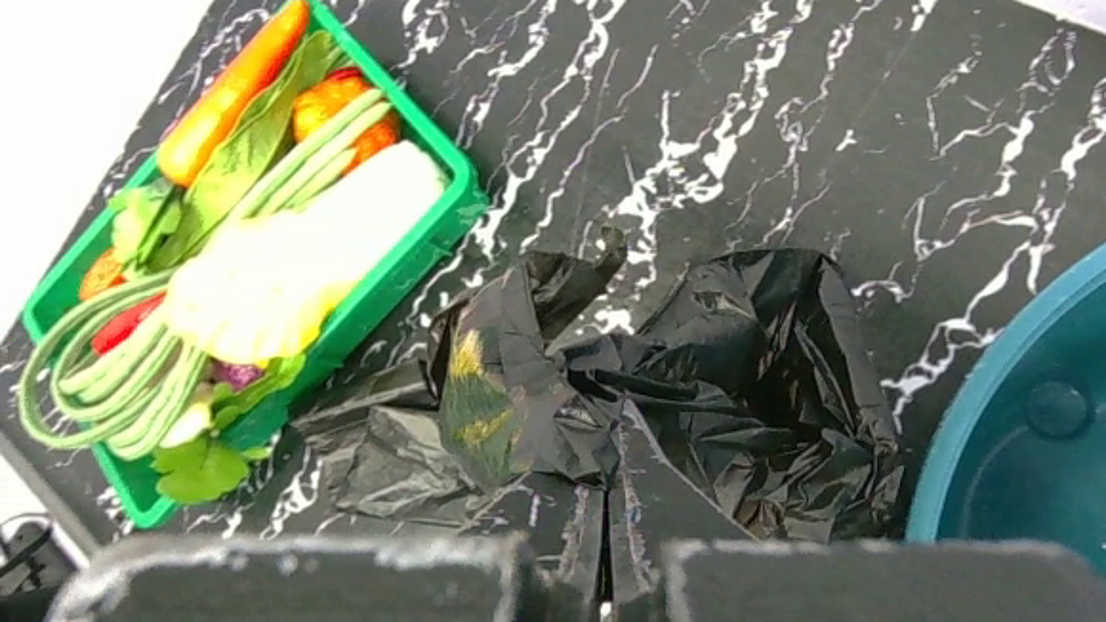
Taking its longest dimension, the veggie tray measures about 35.3 cm.
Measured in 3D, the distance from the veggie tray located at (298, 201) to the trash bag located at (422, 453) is 20.7 cm.
